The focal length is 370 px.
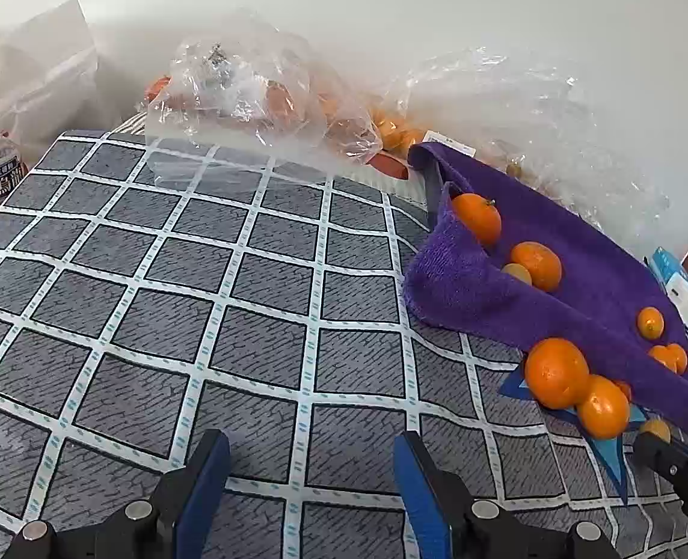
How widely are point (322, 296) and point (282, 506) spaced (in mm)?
101

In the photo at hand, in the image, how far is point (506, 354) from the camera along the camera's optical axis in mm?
190

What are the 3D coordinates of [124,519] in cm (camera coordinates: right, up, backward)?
(-4.7, -5.0, -5.6)

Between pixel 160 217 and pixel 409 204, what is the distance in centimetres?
17.9

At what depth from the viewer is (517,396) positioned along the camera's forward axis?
0.170 meters

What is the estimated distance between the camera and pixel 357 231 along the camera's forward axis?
0.227 m

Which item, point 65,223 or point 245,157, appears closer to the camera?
point 65,223

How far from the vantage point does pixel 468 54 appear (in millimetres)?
352

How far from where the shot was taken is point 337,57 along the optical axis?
15.95 inches

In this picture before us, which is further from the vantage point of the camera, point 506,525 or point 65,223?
point 65,223

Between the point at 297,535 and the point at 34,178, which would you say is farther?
the point at 34,178

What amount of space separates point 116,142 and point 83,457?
0.715 feet

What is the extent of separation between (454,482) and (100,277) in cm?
16.5

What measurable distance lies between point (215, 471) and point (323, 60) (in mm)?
452

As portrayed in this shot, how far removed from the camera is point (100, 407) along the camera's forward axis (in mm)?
101

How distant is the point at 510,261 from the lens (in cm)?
24.4

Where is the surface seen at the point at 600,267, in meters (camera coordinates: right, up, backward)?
(0.292, 0.027, -0.349)

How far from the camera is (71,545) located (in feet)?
0.154

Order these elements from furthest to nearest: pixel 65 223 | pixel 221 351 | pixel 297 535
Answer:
pixel 65 223
pixel 221 351
pixel 297 535

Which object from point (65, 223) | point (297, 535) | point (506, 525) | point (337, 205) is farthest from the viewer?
point (337, 205)

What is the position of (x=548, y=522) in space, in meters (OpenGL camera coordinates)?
(0.094, -0.100, -0.118)

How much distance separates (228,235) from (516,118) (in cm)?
39.6

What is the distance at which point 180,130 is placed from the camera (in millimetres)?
237
